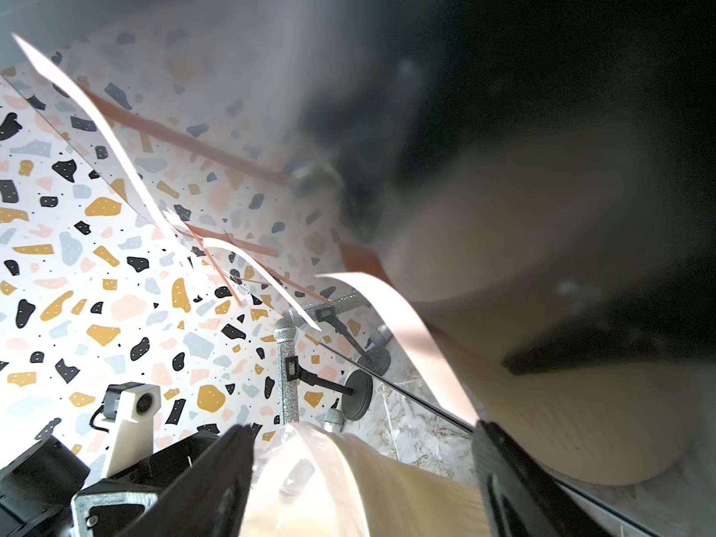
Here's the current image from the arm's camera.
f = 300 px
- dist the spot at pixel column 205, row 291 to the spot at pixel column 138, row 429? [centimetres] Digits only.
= 44.5
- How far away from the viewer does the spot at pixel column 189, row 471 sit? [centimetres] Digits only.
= 7.3
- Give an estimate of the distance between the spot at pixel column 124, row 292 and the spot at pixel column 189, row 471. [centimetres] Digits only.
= 76.7
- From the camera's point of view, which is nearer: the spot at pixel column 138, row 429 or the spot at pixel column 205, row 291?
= spot at pixel column 138, row 429
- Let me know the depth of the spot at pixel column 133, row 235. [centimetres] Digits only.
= 69.0
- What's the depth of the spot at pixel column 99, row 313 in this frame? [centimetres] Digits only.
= 65.2
